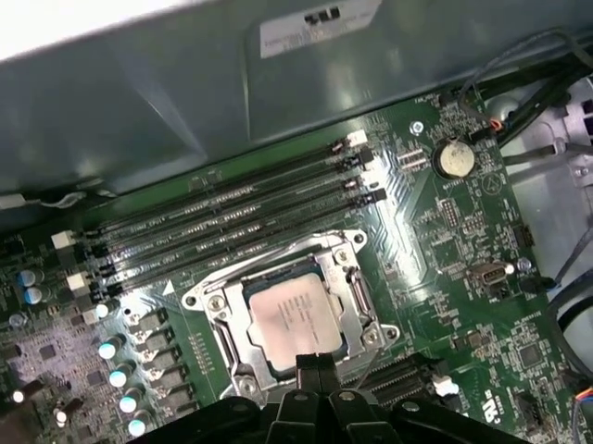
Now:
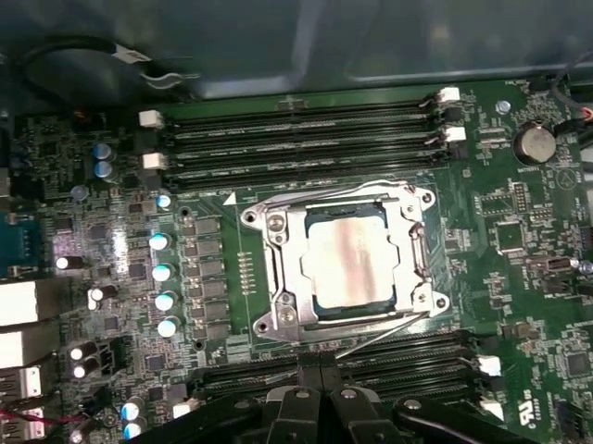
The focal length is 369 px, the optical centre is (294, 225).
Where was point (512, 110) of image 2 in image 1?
[427, 128]
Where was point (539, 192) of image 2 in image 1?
[468, 204]
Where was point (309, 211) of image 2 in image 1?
[245, 282]
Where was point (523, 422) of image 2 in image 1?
[489, 419]
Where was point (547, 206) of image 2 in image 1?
[477, 215]
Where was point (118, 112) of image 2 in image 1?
[34, 230]
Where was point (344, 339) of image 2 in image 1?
hidden
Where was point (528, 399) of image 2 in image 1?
[490, 398]
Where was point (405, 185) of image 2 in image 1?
[334, 232]
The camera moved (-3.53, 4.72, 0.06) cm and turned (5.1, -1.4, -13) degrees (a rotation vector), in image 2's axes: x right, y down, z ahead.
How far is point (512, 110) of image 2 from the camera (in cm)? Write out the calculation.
Match in image 1: (427, 128)
Lens distortion: small
Corrected for the turn = (427, 128) rotated by (-5.1, 1.4, 13) degrees = (450, 194)
Shift in y = 194 - 110 = 84 px
Pixels from centre = 194 - 225 = -31 px
Depth = (focal length * move down - pixels from centre * move ahead) / shift = (369 * 4.72 - (-31) * 0.06) / 84 = (1741.68 - (-1.86)) / 84 = 1743.54 / 84 = 20.8 cm
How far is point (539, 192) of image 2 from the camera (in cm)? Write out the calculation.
Match in image 1: (468, 204)
Lens distortion: small
Corrected for the turn = (468, 204) rotated by (-5.1, 1.4, 13) degrees = (476, 278)
Shift in y = 278 - 192 = 86 px
Pixels from centre = 278 - 225 = 53 px
Depth = (focal length * move down - pixels from centre * move ahead) / shift = (369 * 4.72 - 53 * 0.06) / 86 = (1741.68 - 3.18) / 86 = 1738.5 / 86 = 20.2 cm
